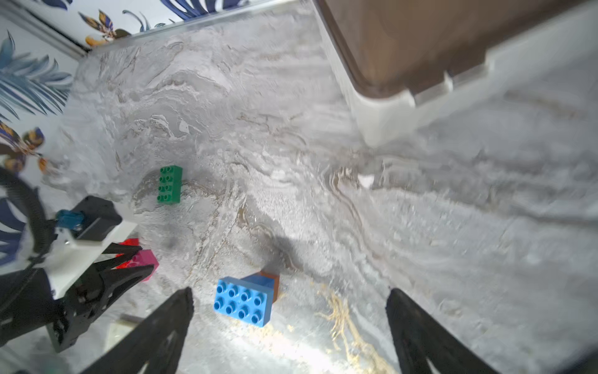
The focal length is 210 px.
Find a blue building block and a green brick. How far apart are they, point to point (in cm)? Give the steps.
Blue building block: pixel (244, 299), depth ≈ 22.4 cm
Green brick: pixel (171, 173), depth ≈ 37.6 cm
Gap across the image ≈ 21.1 cm
Depth gap = 37.6 − 22.4 = 15.2 cm
Straight-line distance = √(gap across the image² + depth gap²) = √(21.1² + 15.2²) = 26.0 cm
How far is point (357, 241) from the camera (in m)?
0.27
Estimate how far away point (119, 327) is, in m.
0.34
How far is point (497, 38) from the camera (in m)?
0.14
